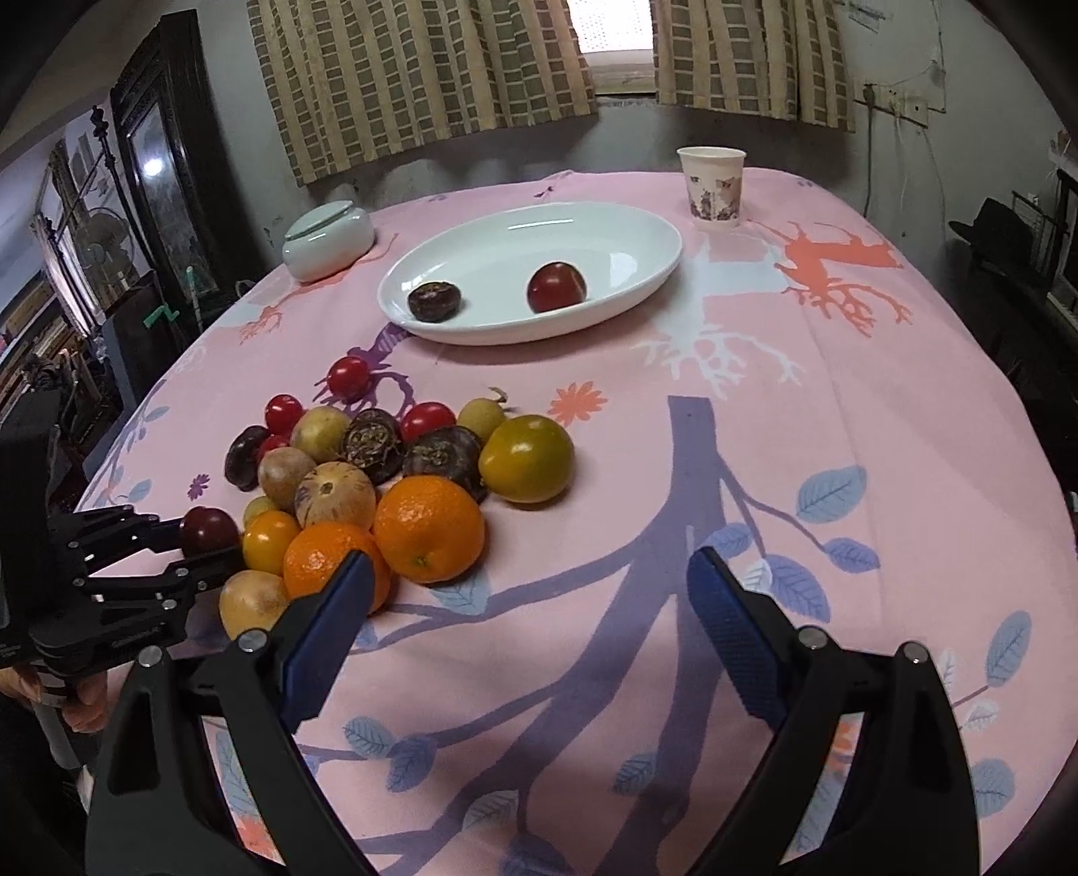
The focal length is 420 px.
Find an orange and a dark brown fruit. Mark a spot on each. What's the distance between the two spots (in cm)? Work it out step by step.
Orange: pixel (428, 524), depth ≈ 14.8 cm
Dark brown fruit: pixel (432, 302), depth ≈ 29.3 cm
Offset across the image ≈ 14.0 cm
Depth offset = 29.3 - 14.8 = 14.5 cm
Straight-line distance = √(offset across the image² + depth offset²) = √(14.0² + 14.5²) = 20.2 cm
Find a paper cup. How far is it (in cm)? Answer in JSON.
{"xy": [713, 172], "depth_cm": 31.4}
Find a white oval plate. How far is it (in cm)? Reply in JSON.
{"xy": [626, 251], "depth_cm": 33.8}
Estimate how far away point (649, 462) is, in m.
0.191
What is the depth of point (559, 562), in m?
0.167
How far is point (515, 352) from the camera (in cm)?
26.9
